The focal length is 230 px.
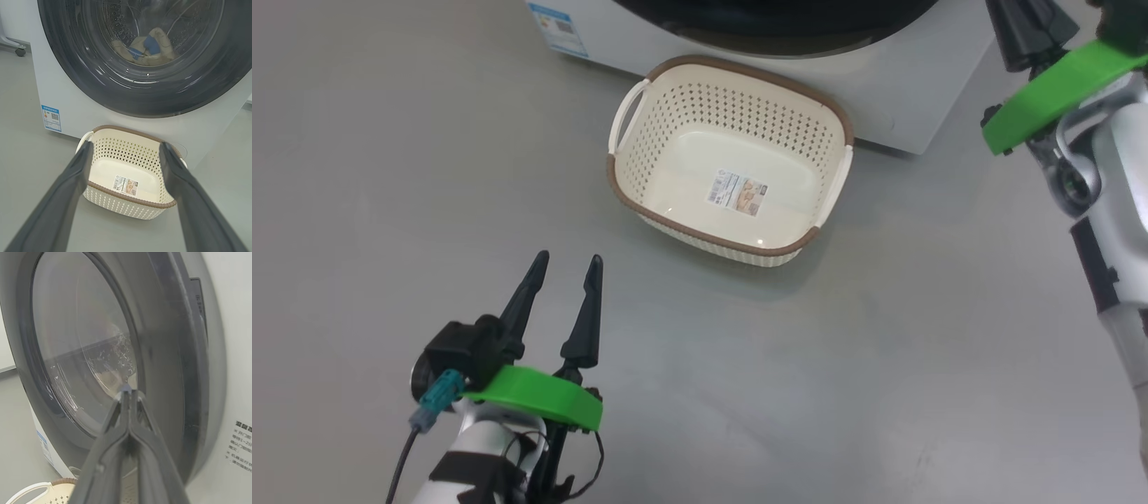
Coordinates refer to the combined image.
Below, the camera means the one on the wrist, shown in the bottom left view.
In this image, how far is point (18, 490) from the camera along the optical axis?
66.5 centimetres

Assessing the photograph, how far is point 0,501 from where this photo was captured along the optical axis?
2.074 feet

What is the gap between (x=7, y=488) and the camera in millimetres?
670

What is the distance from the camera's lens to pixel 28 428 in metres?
0.908

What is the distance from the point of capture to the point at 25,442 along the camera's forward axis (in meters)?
0.839

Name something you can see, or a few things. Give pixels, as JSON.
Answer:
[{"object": "washing machine door", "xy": [76, 341]}]
